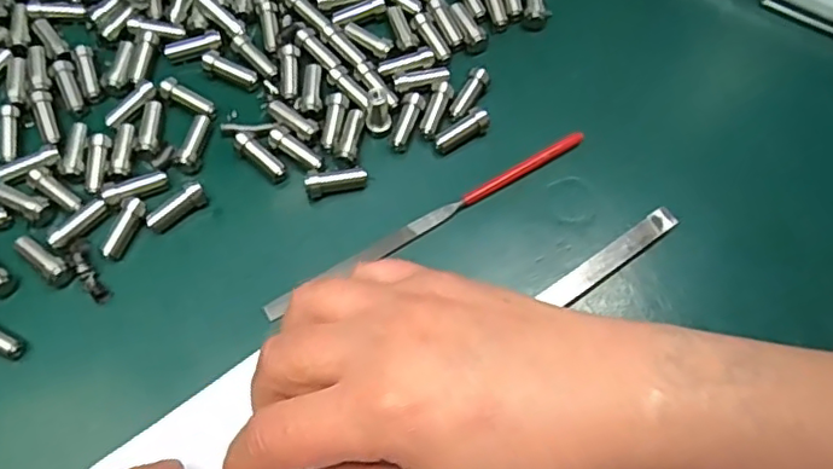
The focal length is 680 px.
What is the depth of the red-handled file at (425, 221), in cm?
30.1
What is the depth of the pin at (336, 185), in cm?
30.1
